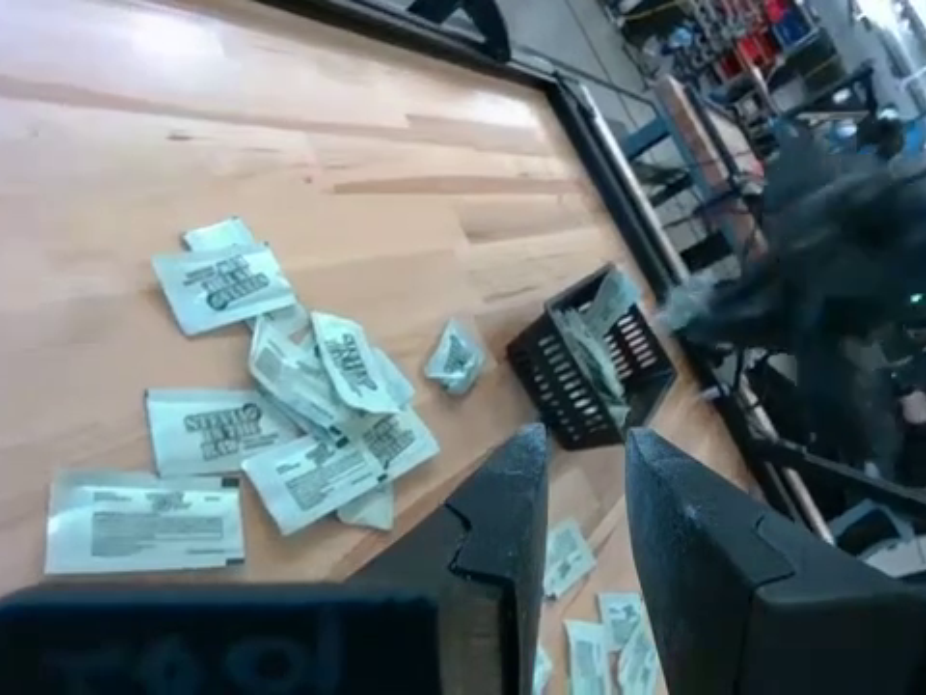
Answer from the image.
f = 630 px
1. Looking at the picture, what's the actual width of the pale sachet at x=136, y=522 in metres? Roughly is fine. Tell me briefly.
Close to 0.03m.
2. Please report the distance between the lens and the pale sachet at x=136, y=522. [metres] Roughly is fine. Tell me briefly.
About 0.21m from the camera.
